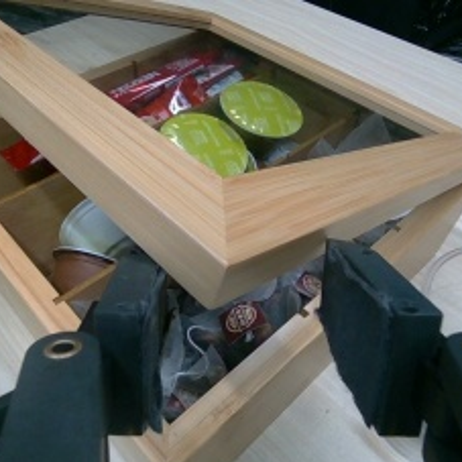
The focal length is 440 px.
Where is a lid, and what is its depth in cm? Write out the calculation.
Pixel: (259, 106)
Edges: (223, 90), (298, 127)
Apparent size = √((298 - 223)² + (127 - 90)²) = 84 px
True size ≈ 5.2 cm
Distance from the camera = focal length · true size / apparent size = 440 · 5.2 / 84 = 27.2 cm
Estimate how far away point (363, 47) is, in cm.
49.7
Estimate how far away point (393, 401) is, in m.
0.07
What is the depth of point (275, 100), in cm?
28.0
